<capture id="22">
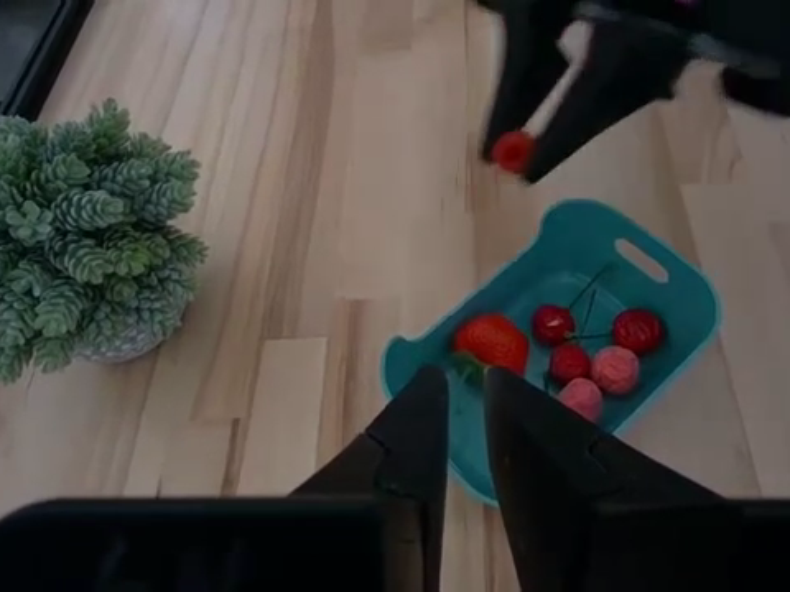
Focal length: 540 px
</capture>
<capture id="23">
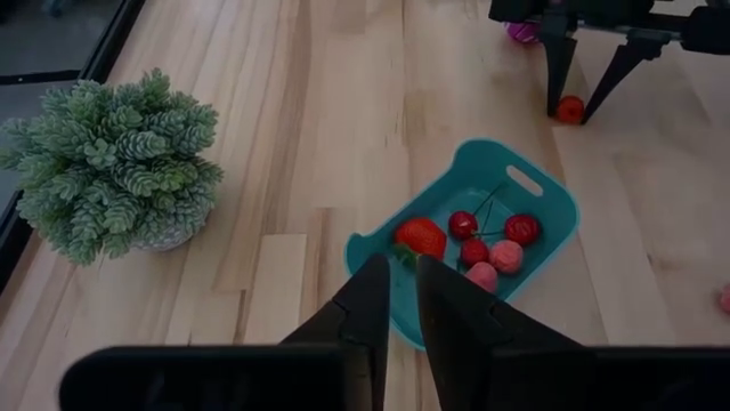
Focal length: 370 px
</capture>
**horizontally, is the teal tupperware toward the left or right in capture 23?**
Right.

